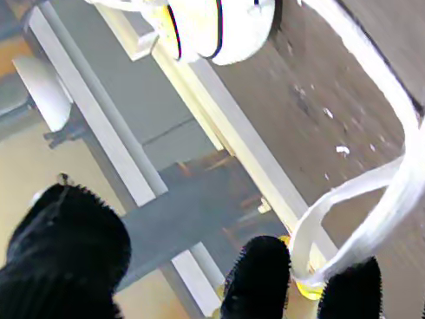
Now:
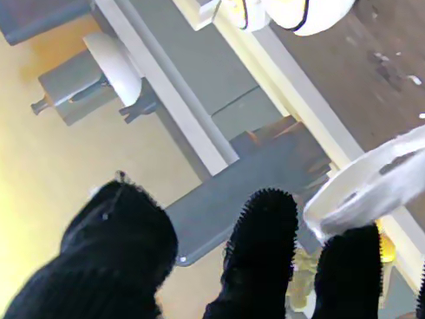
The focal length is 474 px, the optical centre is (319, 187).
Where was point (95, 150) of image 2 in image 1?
[14, 175]
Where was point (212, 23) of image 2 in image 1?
[149, 54]
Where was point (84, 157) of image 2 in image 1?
[1, 181]
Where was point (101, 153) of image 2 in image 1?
[21, 178]
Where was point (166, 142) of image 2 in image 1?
[91, 170]
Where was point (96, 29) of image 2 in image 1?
[27, 53]
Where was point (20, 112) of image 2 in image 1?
out of view
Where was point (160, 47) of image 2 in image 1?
[94, 73]
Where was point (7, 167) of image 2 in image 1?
out of view
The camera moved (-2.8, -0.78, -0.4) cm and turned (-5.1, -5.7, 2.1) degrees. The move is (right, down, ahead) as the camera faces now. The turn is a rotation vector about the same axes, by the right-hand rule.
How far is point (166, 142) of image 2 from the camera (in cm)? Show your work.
Same point in image 1: (91, 170)
Lens distortion: small
Without the rotation = (91, 170) rotated by (5.1, 5.7, -2.1) degrees = (144, 136)
Disparity in x = 144 - 166 = -22 px
Pixels from centre = 144 - 319 = -175 px
Depth = (focal length * move right - pixels from centre * move ahead) / disparity = (474 * (-2.8) - (-175) * (-0.4)) / (-22) = (-1327.2 - 70) / (-22) = -1397.2 / (-22) = 63.5 cm
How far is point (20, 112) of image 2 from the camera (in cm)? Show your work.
Same point in image 1: out of view, so can't triangulate
Depth: about 66.6 cm
